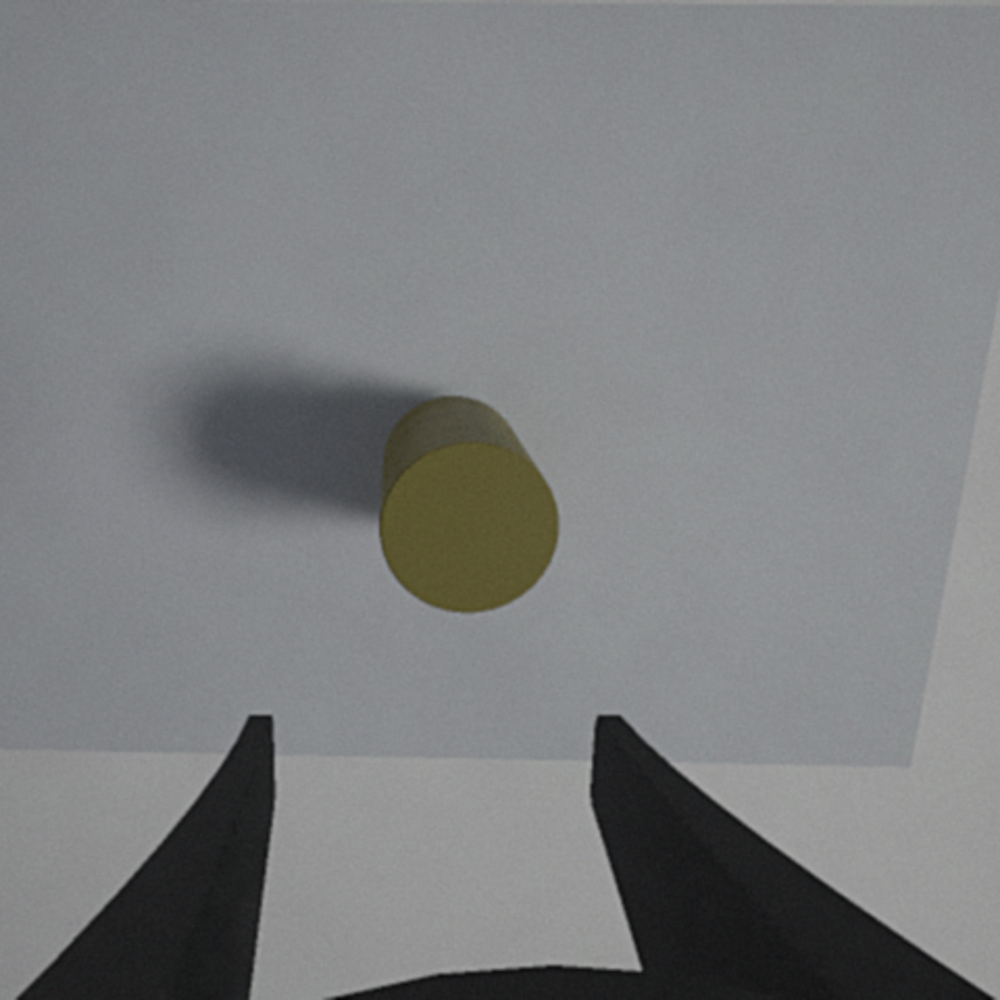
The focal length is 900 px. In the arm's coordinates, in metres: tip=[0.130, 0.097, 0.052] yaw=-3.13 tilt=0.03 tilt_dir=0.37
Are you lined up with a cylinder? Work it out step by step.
Cylinder: at (463, 507)
Going straight down, the gripper lands at: (417, 541)
Gap right in the image ≈ 0.012 m
Gap up in the image ≈ 0.009 m
Image right, in the arm's axes = (cos(yaw), sin(yaw)) = (cos(-3.13), sin(-3.13)) = (-1.000, -0.012)
Image up, in the arm's axes = (-sin(yaw), cos(yaw)) = (0.012, -1.000)
Move = gap right * image right + gap up * image up = 0.012 * (-1.000, -0.012) + 0.009 * (0.012, -1.000) = (-0.012, -0.009) m
Goal = tip + move = (0.130, 0.097) + (-0.012, -0.009) = (0.118, 0.088) m
Distance to move = sqrt((-0.012)^2 + (-0.009)^2) = 0.015 m
Lined up (within 0.02 m)? 0.015 < 0.02, so yes
